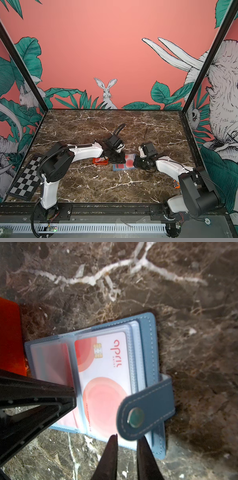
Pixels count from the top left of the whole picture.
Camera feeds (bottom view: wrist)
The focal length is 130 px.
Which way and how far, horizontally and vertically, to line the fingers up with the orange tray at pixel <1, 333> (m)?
Move the gripper 0.150 metres to the left and 0.048 metres up.

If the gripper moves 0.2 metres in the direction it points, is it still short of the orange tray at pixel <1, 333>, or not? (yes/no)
No.

